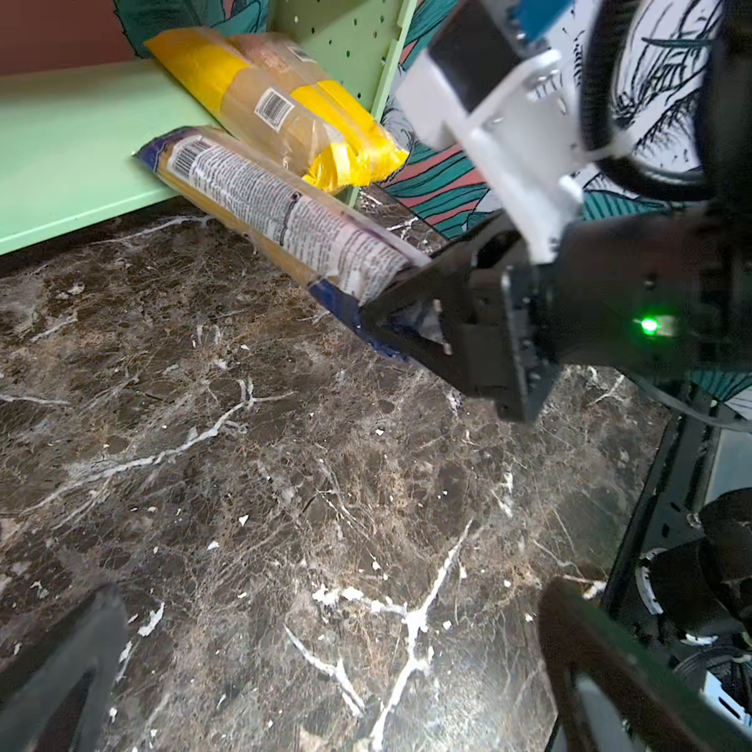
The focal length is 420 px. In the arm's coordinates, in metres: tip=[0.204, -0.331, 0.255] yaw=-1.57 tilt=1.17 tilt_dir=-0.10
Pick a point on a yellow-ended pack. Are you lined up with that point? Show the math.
Yellow-ended pack: at (238, 92)
Going straight down, the gripper lands at: (240, 693)
Gap right in the picture ≈ -0.064 m
Gap up in the picture ≈ 0.403 m
Picture right, in the arm's axes = (cos(yaw), sin(yaw)) = (cos(-1.57), sin(-1.57)) = (0.001, -1.000)
Picture up, in the arm's axes = (-sin(yaw), cos(yaw)) = (1.000, 0.001)
Move = gap right · picture right + gap up · picture up = -0.064 · (0.001, -1.000) + 0.403 · (1.000, 0.001) = (0.403, 0.064) m
Target = tip + move = (0.204, -0.331) + (0.403, 0.064) = (0.607, -0.267) m
Length of the move = √(0.403² + 0.064²) = 0.408 m
Lined up (within 0.02 m)? 0.408 ≥ 0.02, so no
